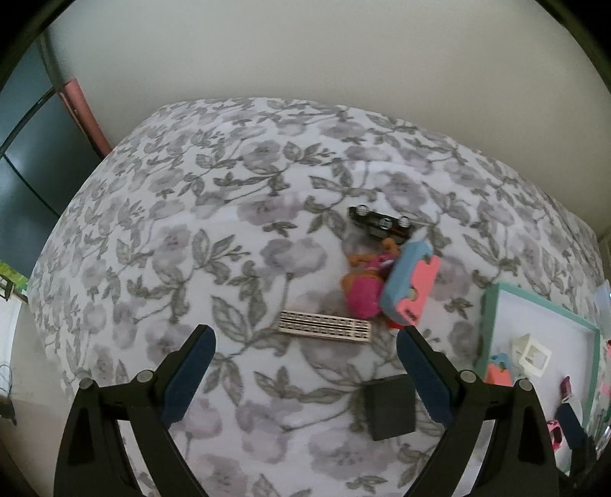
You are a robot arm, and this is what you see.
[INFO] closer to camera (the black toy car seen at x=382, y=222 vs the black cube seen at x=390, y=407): the black cube
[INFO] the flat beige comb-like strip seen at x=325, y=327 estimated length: 0.081 m
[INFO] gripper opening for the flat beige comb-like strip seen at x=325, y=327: 0.021 m
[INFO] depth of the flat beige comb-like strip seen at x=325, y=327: 0.195 m
